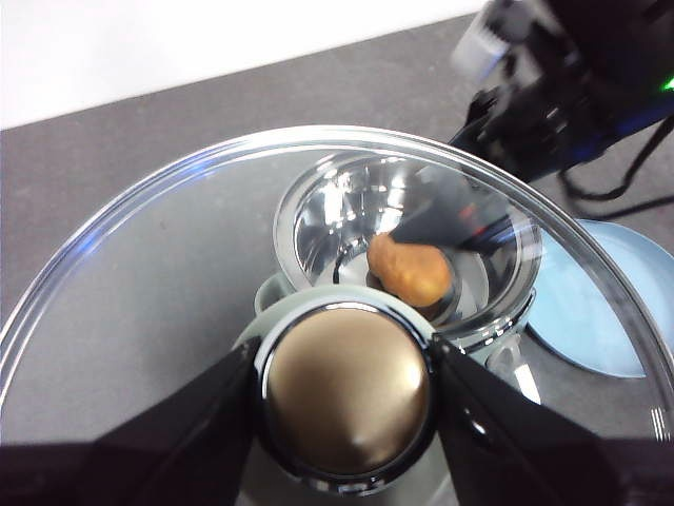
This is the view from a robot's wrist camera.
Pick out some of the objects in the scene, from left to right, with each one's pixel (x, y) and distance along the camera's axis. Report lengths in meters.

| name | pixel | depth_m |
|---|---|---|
| silver metal pot | [325, 222] | 0.456 |
| orange toy food | [419, 275] | 0.448 |
| light blue plate | [569, 313] | 0.525 |

